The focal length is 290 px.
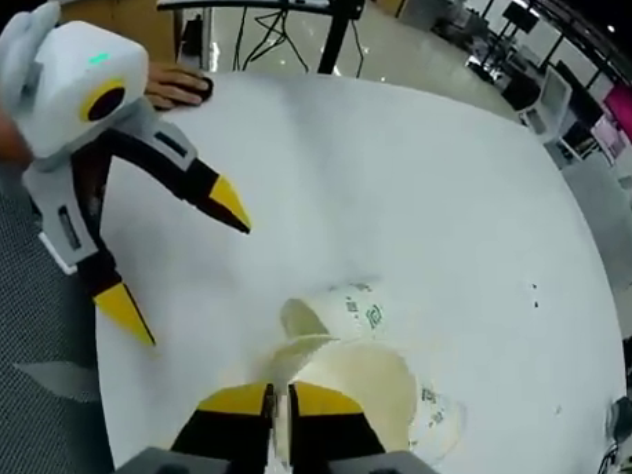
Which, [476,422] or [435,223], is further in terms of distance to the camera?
[435,223]

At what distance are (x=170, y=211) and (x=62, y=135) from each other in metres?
0.202

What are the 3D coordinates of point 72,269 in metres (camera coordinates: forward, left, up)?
(0.115, 0.129, -0.017)

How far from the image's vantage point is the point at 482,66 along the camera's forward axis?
3257 millimetres

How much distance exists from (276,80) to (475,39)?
16.879ft

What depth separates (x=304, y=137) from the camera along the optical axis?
0.391 m

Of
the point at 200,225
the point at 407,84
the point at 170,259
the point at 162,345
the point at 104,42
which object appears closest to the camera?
the point at 104,42

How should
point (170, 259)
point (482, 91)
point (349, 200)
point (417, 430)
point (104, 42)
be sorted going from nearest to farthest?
point (104, 42) < point (417, 430) < point (170, 259) < point (349, 200) < point (482, 91)

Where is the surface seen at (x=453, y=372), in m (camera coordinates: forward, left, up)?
(0.284, -0.164, -0.154)

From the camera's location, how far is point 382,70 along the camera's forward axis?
2190 mm

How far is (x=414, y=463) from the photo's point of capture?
48 mm

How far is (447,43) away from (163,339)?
17.555ft

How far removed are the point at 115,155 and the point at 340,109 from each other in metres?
0.375

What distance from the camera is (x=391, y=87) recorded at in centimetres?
55.0

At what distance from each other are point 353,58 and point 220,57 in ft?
3.776

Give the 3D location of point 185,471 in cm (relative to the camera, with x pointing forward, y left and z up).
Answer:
(4.3, 2.6, -5.2)

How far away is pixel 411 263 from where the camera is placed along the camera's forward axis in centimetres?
33.7

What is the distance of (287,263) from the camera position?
0.959 feet

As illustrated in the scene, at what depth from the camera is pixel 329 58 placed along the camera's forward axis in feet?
1.883

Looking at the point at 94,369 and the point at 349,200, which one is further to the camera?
the point at 349,200

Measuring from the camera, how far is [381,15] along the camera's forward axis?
3353 mm

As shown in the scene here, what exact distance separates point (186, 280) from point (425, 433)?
25.7cm

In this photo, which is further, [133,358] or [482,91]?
[482,91]
